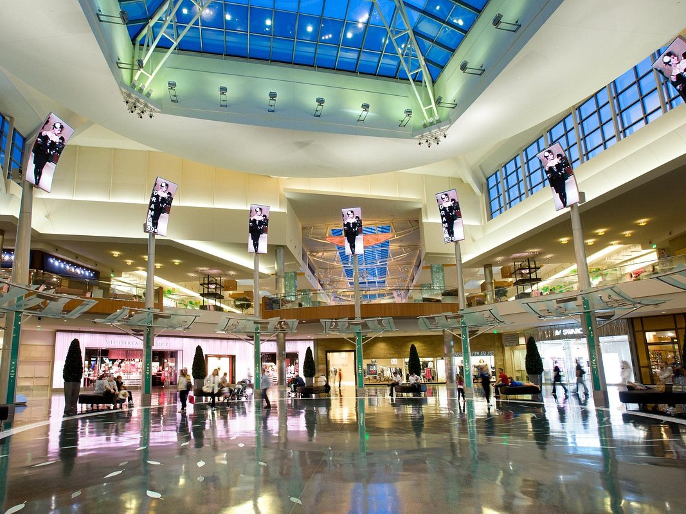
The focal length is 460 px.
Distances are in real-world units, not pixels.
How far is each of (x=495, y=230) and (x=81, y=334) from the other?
27.1 meters

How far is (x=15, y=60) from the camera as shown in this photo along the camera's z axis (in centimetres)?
1540

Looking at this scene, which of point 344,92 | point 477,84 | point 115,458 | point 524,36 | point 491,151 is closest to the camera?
point 115,458

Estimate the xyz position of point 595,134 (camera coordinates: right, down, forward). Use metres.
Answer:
(12.73, -6.18, 23.62)

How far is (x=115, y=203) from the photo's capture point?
25760 mm

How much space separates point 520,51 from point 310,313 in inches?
670

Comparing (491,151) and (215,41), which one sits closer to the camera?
(215,41)

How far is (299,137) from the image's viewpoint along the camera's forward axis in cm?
2220

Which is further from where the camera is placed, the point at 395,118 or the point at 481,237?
the point at 481,237

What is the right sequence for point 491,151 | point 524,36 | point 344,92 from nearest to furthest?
point 524,36 → point 344,92 → point 491,151

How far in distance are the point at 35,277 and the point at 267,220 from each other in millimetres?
11247

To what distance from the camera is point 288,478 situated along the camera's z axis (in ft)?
18.9

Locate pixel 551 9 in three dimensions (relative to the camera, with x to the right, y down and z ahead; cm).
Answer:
(647, -769, 1446)

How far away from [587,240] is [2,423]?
27.7 m

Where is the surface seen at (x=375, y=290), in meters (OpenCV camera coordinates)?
(1.89, 1.96, 27.29)

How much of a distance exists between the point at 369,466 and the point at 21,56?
1737 centimetres

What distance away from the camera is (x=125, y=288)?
24707mm

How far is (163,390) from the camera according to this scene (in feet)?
93.5

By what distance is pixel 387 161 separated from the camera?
25.2 m

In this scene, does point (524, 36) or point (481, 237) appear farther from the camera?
point (481, 237)

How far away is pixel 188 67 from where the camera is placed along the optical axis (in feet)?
67.7

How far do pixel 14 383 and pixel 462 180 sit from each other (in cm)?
3101

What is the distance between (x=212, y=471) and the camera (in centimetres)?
617
